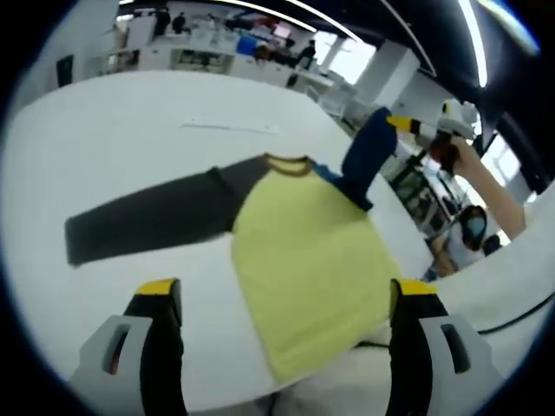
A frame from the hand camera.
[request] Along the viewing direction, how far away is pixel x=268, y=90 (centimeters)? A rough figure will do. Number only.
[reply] 84
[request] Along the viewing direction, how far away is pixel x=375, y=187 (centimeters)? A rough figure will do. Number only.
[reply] 60
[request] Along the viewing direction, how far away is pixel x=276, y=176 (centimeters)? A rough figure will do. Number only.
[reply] 41
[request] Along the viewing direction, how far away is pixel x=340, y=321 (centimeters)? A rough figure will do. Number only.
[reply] 25
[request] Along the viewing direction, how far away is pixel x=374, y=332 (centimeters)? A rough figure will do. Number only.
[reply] 25
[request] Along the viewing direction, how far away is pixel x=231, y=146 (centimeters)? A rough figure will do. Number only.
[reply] 42
